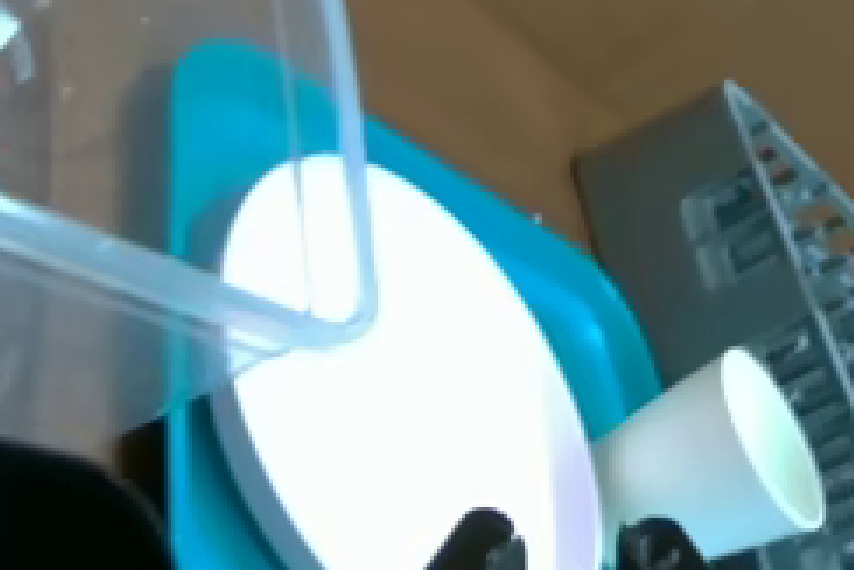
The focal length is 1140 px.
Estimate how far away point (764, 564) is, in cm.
52.0
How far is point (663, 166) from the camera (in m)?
0.649
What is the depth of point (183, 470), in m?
0.287
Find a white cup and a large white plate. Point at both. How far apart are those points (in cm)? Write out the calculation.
White cup: pixel (705, 459), depth: about 42.8 cm
Large white plate: pixel (411, 424), depth: about 39.2 cm
Difference in the image plane: about 10.8 cm
Depth difference = 42.8 - 39.2 = 3.6 cm
Distance = sqrt(difference in the image plane^2 + depth difference^2) = sqrt(10.8^2 + 3.6^2) = 11.4 cm
